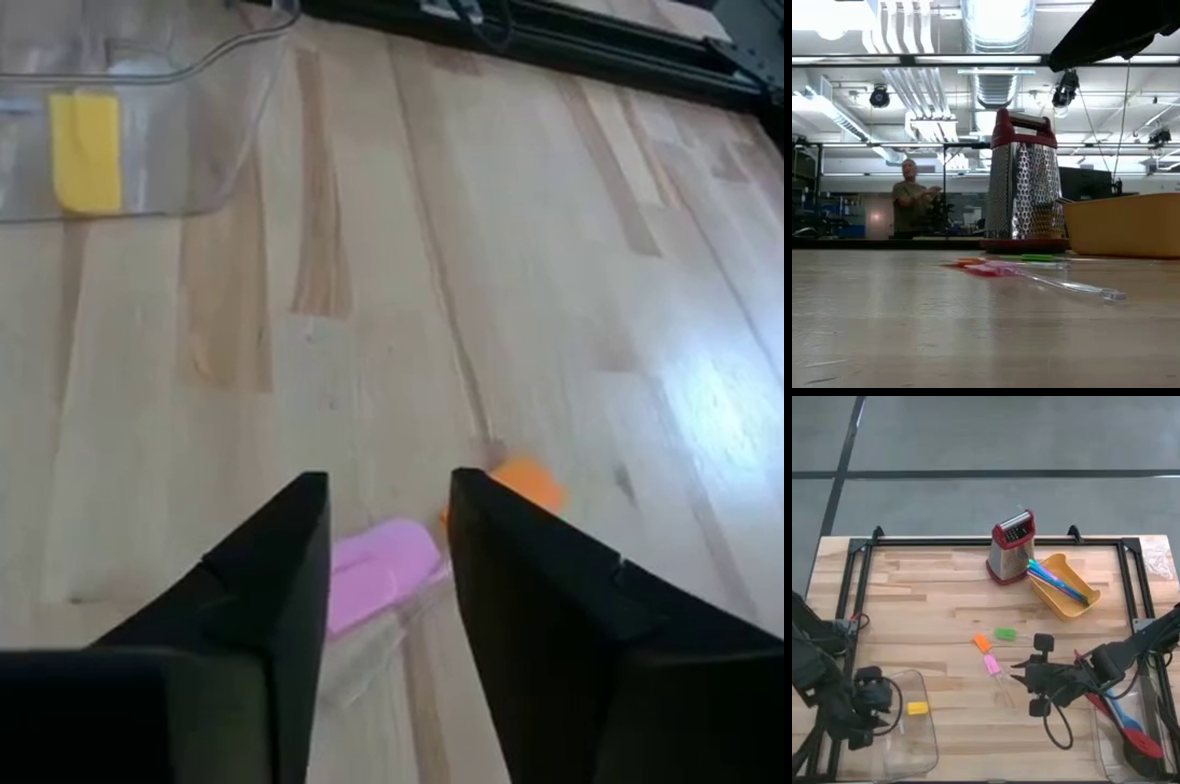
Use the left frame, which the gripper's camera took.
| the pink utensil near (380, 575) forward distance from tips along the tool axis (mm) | 139 |
